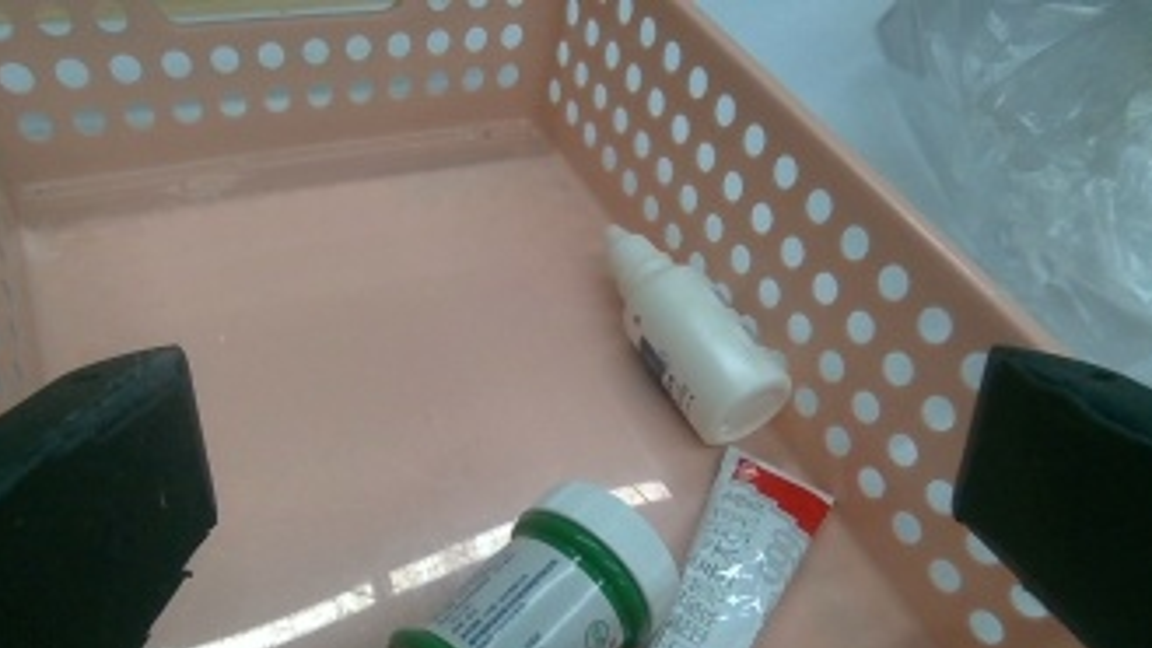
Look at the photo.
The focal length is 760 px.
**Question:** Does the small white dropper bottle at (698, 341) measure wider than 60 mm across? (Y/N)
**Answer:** N.

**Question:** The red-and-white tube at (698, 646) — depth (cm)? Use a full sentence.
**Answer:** The range from the camera to the red-and-white tube at (698, 646) is 17.8 cm.

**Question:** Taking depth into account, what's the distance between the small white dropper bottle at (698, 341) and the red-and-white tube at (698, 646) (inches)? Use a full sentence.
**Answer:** The segment joining the small white dropper bottle at (698, 341) and the red-and-white tube at (698, 646) has a length of 3.4 in.

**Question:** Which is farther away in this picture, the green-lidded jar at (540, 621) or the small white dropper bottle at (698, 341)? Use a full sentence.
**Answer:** Of the green-lidded jar at (540, 621) and the small white dropper bottle at (698, 341), the more distant from the viewpoint is the small white dropper bottle.

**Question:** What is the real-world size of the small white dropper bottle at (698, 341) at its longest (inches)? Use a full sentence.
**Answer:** In real life, the small white dropper bottle at (698, 341) is about 3.3 in long.

